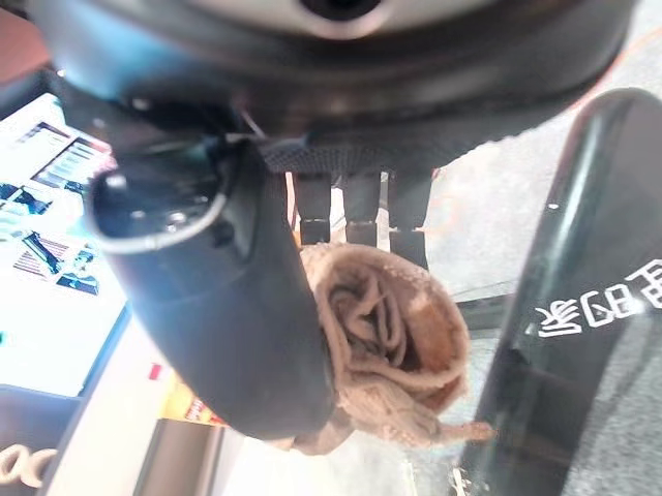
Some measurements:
### Which sits in front relative to the camera, the point at x=512, y=203 or the point at x=287, y=334?
The point at x=287, y=334

### Which would the camera see as farther away: the point at x=410, y=196 or the point at x=320, y=433?
The point at x=410, y=196

### So how far away from us is the point at x=551, y=95 in this picture?
48 mm

### Q: distance between the point at x=320, y=433 and the point at x=287, y=334?
40 mm

### please estimate depth for the point at x=236, y=217
49 mm

### How far from the camera would you say the point at x=531, y=97 is?
48 mm

